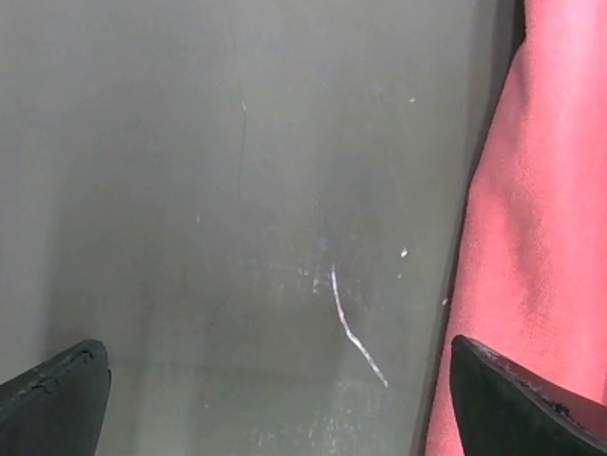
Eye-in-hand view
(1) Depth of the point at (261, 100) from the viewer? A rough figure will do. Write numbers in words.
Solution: sixteen centimetres
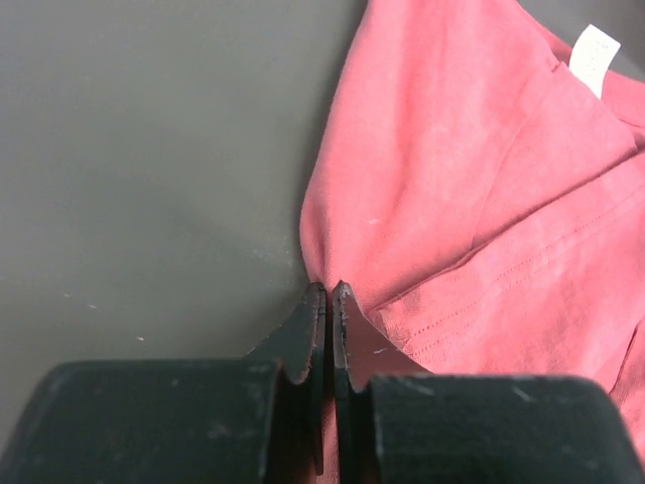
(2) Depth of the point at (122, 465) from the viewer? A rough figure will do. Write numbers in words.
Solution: three centimetres
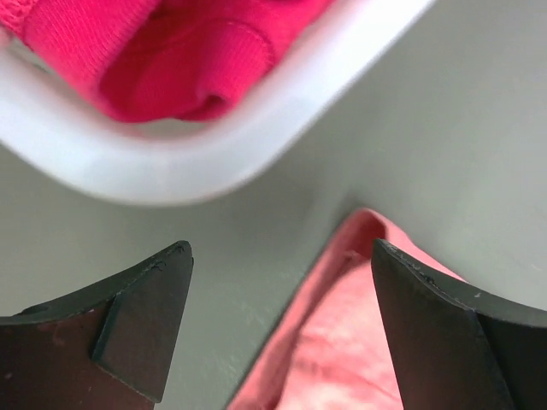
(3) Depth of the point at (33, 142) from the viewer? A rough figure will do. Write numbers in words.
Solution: seven centimetres
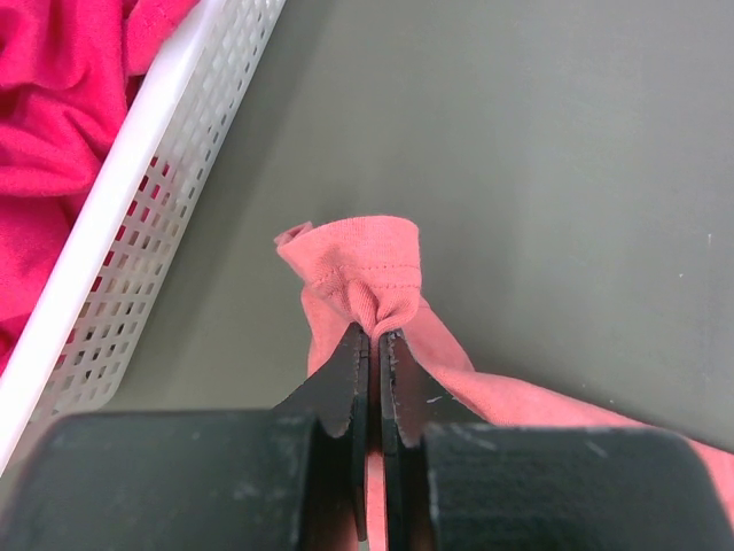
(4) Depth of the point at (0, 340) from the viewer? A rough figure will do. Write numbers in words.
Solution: fifteen centimetres
